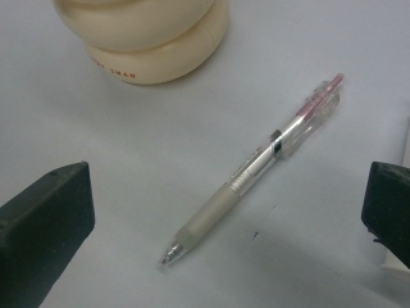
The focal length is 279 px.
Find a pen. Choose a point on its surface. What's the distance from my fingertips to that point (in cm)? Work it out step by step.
Where the fingertips would meet: at (222, 175), depth ≈ 11.2 cm
Pen: at (256, 168), depth ≈ 15.4 cm
Forward = object depth - fingertip depth = 15.4 - 11.2 = 4.2 cm
Right of the fingertips ≈ 2.3 cm
Down from the fingertips ≈ 0.0 cm
Straight-line distance = √(forward² + right² + down²) = √(4.2² + 2.3² + 0.0²) = 4.8 cm
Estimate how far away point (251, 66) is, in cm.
18.5
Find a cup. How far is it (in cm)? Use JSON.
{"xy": [149, 39], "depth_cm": 14.7}
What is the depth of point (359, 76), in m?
0.168
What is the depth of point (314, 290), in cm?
13.2
